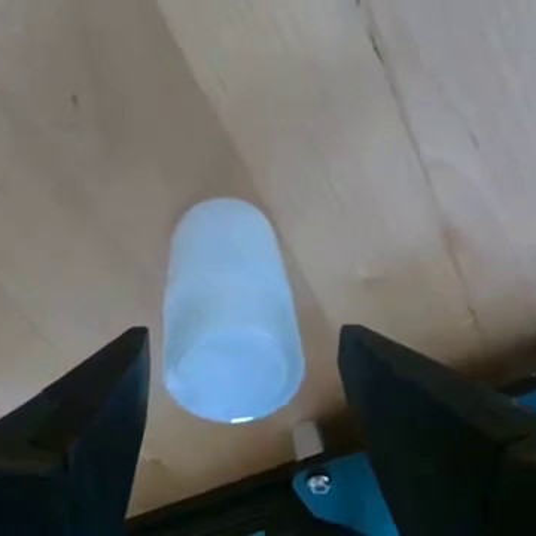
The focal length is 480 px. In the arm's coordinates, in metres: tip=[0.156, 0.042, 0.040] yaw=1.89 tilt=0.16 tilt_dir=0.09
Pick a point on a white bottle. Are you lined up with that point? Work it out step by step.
White bottle: at (233, 372)
Spot straight below the gripper: (251, 345)
Gap right in the image ≈ -0.004 m
Gap up in the image ≈ -0.004 m
Image right, in the arm's axes = (cos(yaw), sin(yaw)) = (cos(1.89), sin(1.89)) = (-0.314, 0.949)
Image up, in the arm's axes = (-sin(yaw), cos(yaw)) = (-0.949, -0.314)
Move = gap right · image right + gap up · image up = -0.004 · (-0.314, 0.949) + (-0.004) · (-0.949, -0.314) = (0.005, -0.003) m
New position = tip + move = (0.156, 0.042) + (0.005, -0.003) = (0.161, 0.039) m
Length of the move = √(0.005² + (-0.003)²) = 0.006 m
Lined up (within 0.02 m)? 0.006 < 0.02, so yes
